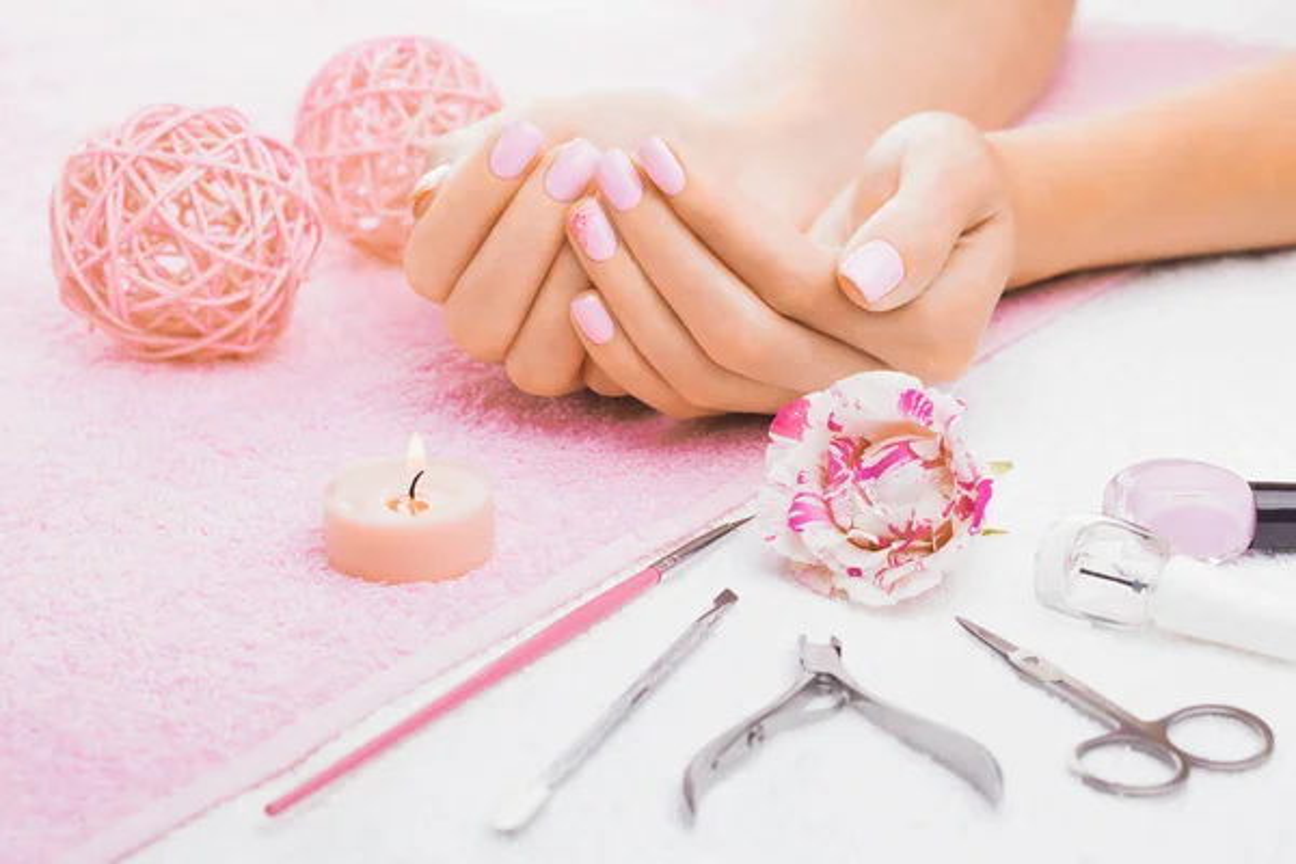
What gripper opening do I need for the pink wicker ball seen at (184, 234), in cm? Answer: 7.2 cm
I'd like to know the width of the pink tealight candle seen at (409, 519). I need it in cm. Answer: 3.9 cm
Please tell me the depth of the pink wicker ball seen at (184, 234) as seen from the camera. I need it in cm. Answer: 66.7 cm
